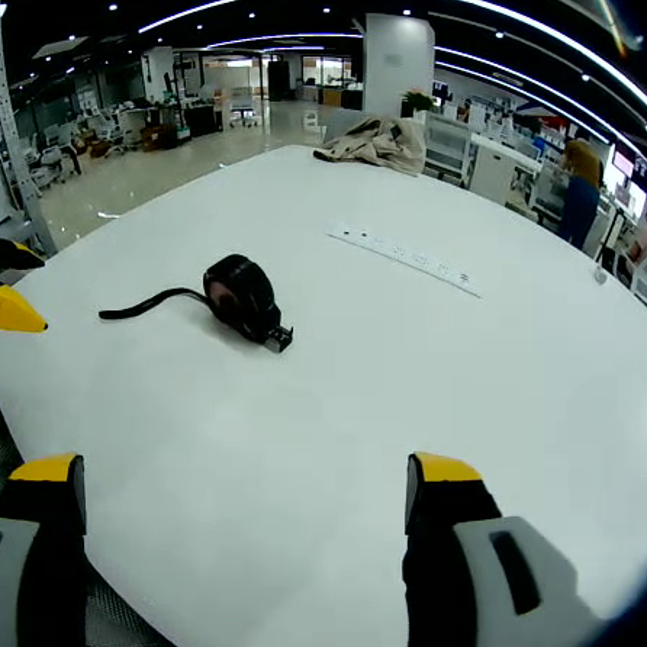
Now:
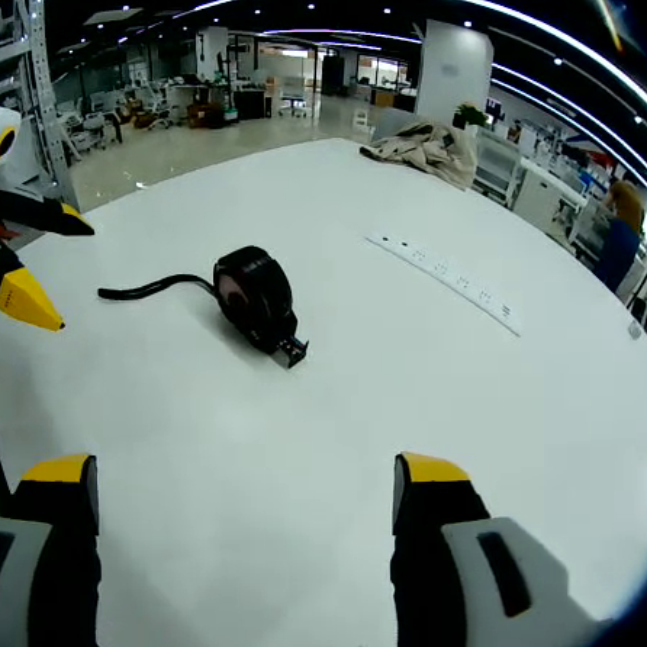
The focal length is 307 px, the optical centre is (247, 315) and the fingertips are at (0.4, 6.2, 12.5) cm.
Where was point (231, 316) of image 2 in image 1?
[222, 317]
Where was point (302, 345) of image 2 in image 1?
[288, 332]
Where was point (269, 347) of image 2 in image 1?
[260, 337]
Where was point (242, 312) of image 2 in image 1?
[233, 310]
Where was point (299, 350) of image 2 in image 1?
[286, 336]
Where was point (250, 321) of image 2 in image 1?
[241, 317]
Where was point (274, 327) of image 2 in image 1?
[262, 319]
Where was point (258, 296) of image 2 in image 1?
[246, 294]
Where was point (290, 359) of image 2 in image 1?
[280, 345]
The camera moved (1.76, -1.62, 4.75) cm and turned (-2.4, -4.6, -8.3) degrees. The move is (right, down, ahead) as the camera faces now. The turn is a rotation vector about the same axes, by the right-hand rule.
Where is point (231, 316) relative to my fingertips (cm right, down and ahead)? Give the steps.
In image 1: (222, 317)
Lens distortion: small
Corrected for the turn = (222, 317) rotated by (2.4, 4.6, 8.3) degrees = (248, 302)
Disparity in x = 248 − 231 = 17 px
Pixels from centre = 248 − 247 = 1 px
Depth = (focal length × move right − pixels from centre × move ahead) / disparity = (307 × 1.76 − 1 × 4.75) / 17 = (540.32 − 4.75) / 17 = 535.57 / 17 = 31.5 cm
Right of the camera = (x − centre x) × depth / focal length = (231 − 247) × 31.5 / 307 = -1.6 cm
Down from the camera = (y − centre y) × depth / focal length = (316 − 315) × 31.5 / 307 = 0.1 cm
Offset = (right, down, depth) − fingertips = (-1.6, 0.1, 31.5) − (0.4, 6.2, 12.5) = (-2.0, -6.1, 19.0) cm
Is that point where the fingertips would close? no
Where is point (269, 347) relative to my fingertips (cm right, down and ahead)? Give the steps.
In image 1: (260, 337)
Lens distortion: small
Corrected for the turn = (260, 337) rotated by (2.4, 4.6, 8.3) degrees = (282, 328)
Disparity in y = 328 − 347 = -19 px
Pixels from centre = 328 − 315 = 13 px
Depth = (focal length × move down − pixels from centre × move ahead) / disparity = (307 × (-1.62) − 13 × 4.75) / (-19) = (-497.34 − 61.75) / (-19) = -559.09 / (-19) = 29.4 cm
Right of the camera = (x − centre x) × depth / focal length = (269 − 247) × 29.4 / 307 = 2.1 cm
Down from the camera = (y − centre y) × depth / focal length = (347 − 315) × 29.4 / 307 = 3.1 cm
Offset = (right, down, depth) − fingertips = (2.1, 3.1, 29.4) − (0.4, 6.2, 12.5) = (1.7, -3.1, 16.9) cm
Is that point where the fingertips would close? no
